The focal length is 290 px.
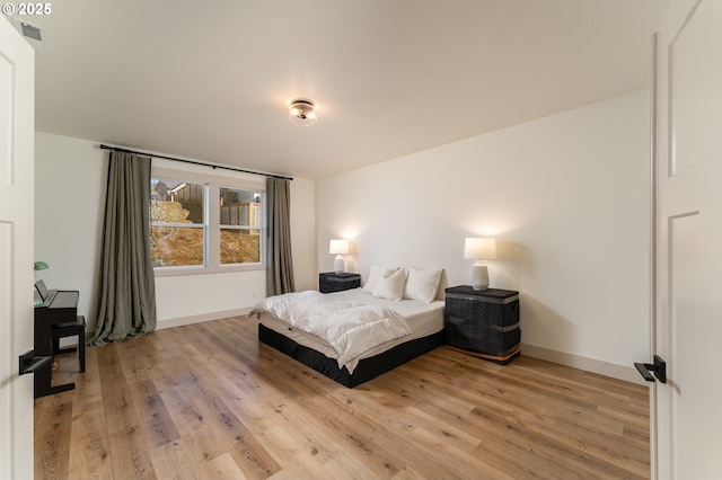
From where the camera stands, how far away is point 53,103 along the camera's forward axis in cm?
277

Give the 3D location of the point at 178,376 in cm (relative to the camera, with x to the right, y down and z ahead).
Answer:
(-174, 131, 279)

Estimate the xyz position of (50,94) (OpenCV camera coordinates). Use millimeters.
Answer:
(-2765, -1300, 2594)

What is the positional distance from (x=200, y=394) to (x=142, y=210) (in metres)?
2.95

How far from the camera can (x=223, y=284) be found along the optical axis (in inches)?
195

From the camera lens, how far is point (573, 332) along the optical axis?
9.68 feet

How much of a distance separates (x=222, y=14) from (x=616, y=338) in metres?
4.01

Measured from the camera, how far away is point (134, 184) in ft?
13.2

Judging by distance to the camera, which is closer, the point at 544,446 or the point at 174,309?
the point at 544,446

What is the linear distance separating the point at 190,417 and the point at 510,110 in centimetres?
390

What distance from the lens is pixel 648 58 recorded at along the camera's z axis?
2129 mm

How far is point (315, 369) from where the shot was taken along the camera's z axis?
9.66 feet

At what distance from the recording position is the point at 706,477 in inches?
27.7

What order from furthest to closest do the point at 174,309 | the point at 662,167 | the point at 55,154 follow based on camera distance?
the point at 174,309 > the point at 55,154 > the point at 662,167

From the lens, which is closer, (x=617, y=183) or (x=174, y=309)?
(x=617, y=183)

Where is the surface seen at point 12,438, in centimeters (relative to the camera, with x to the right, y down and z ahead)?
(-111, 64, 93)

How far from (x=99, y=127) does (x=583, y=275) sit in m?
5.50

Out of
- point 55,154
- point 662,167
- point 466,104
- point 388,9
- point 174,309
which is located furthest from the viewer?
point 174,309

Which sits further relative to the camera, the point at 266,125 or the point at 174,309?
the point at 174,309

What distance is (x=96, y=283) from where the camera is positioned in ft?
12.7

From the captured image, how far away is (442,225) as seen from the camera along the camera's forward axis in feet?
13.2

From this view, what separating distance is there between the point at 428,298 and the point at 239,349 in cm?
243

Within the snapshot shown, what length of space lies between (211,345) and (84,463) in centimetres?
197
